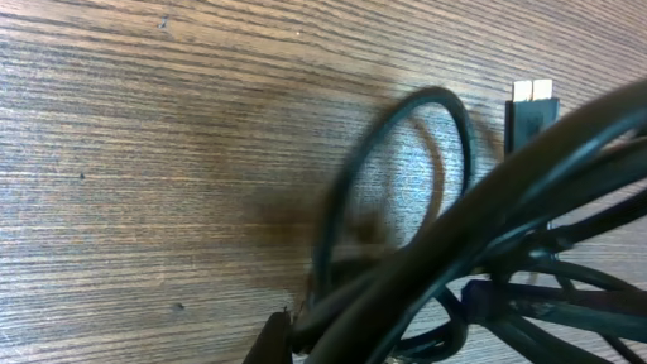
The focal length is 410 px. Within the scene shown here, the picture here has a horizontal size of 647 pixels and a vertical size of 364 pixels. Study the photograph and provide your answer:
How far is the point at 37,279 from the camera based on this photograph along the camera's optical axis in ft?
0.360

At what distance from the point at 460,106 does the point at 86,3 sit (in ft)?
0.454

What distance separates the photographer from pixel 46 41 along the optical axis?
10.3 cm

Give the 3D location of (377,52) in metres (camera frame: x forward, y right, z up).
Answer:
(0.151, 0.019, 0.047)

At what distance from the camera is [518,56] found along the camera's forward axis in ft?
0.611

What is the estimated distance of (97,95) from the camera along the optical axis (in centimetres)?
11.0

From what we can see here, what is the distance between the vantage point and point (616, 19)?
0.709 ft

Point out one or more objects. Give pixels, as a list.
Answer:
- plug (531, 105)

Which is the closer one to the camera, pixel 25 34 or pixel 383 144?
pixel 25 34

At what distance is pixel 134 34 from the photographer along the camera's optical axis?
11.2 cm

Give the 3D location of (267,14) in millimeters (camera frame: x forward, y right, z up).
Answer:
(129, -18, 53)

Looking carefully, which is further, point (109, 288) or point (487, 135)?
point (487, 135)

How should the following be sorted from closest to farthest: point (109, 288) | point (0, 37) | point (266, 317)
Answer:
point (0, 37) → point (109, 288) → point (266, 317)

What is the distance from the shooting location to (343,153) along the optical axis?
0.494 ft

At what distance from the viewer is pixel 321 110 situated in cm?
14.4

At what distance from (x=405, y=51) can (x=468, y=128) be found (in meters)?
0.045

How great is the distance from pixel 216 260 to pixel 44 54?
3.01 inches
